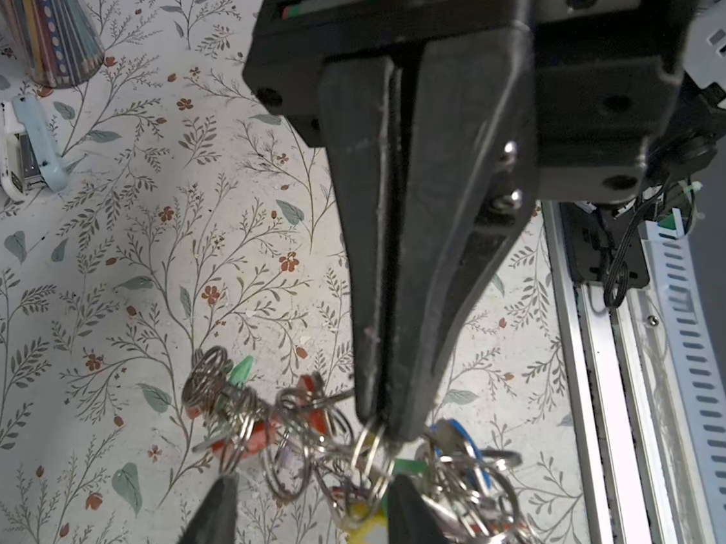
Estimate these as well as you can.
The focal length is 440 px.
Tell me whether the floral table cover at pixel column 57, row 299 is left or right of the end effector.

left

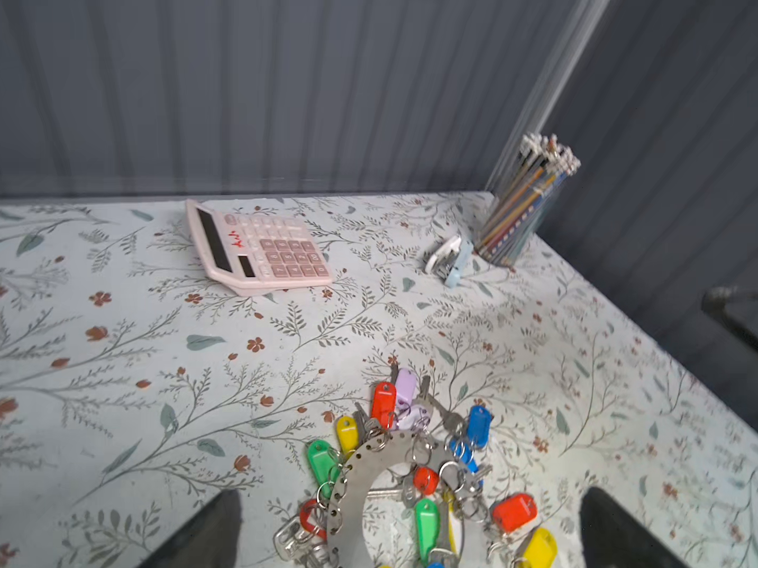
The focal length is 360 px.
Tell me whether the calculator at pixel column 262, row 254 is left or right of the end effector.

left

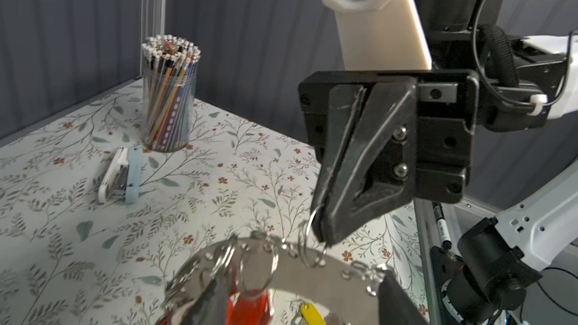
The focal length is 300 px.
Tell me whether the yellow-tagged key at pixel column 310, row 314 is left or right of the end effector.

right

